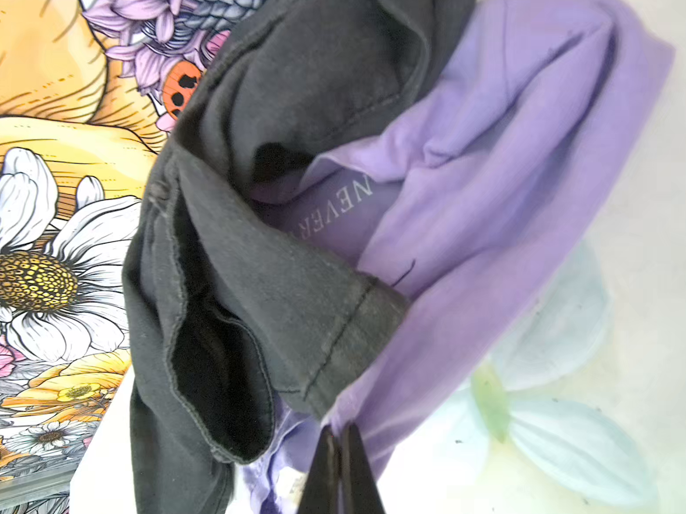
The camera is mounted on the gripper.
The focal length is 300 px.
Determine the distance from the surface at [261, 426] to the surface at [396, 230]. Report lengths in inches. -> ~5.7 inches
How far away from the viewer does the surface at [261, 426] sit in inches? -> Looks like 7.1 inches.
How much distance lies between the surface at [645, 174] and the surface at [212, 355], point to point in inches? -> Around 8.8 inches.
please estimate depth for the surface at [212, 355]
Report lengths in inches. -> About 7.4 inches.
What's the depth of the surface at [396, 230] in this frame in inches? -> Somewhere near 4.8 inches.
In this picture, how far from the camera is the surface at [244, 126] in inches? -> It's about 4.5 inches away.
